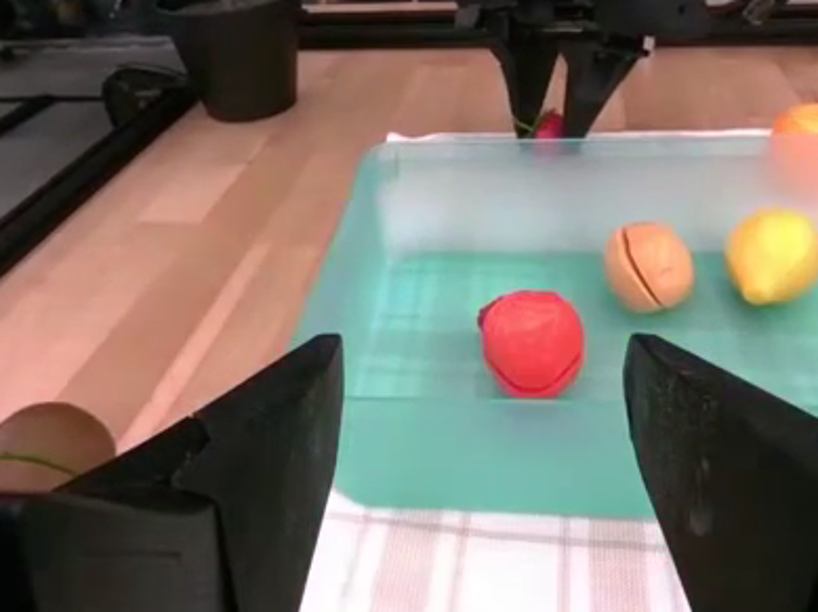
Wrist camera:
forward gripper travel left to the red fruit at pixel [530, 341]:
5.8 inches
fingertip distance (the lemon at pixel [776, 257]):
10.1 inches
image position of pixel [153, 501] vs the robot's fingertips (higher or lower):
Lower
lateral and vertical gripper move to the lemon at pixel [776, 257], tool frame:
Right 6.0 inches and down 2.2 inches
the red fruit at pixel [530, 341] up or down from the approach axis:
Down
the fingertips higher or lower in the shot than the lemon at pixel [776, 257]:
Lower
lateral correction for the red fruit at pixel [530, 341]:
Right
